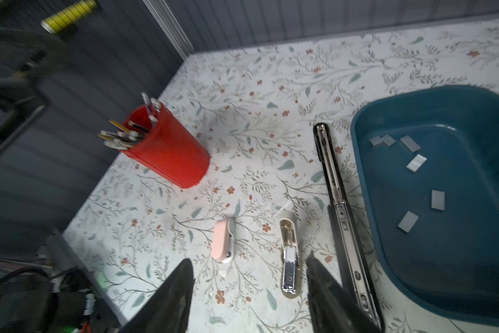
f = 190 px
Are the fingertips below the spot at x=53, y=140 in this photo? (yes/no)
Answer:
Yes.
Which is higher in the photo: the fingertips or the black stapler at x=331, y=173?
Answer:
In the photo, the black stapler at x=331, y=173 appears higher than the fingertips.
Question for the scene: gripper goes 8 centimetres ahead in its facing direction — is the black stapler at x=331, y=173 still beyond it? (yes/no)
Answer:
yes
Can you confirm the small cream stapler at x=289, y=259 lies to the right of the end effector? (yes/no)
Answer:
yes
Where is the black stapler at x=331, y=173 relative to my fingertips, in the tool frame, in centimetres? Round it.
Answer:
Go 13 centimetres right, 6 centimetres down and 19 centimetres forward.
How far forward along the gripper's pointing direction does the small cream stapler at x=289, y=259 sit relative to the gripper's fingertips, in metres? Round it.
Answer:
Roughly 0.12 metres ahead of the tips.
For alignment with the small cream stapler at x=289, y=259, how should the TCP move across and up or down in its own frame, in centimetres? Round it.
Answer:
Go 6 centimetres right and 15 centimetres down.
